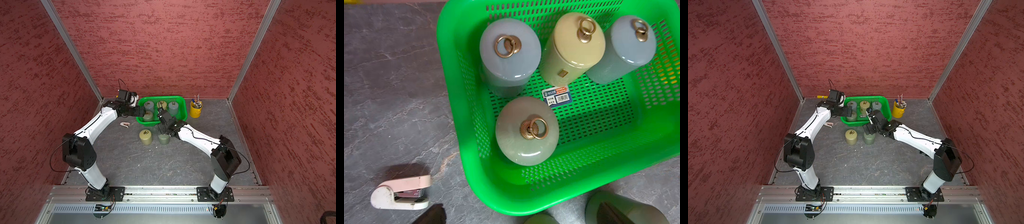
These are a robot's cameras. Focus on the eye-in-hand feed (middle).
gripper cam: up or down to line up with the grey-blue canister at (509, 50)? Reply in plain English.
It has to go up to point at the grey-blue canister at (509, 50).
What is the separation between the fingertips and the tan canister at (578, 40)? Report lengths in inches. Reply in plain English.
8.2 inches.
is the gripper right of the grey-blue canister at (509, 50)
Return a boolean.
True
Question for the scene: gripper goes 10 inches ahead in its facing direction — is the grey-blue canister at (509, 50) still beyond it? Return a boolean.
False
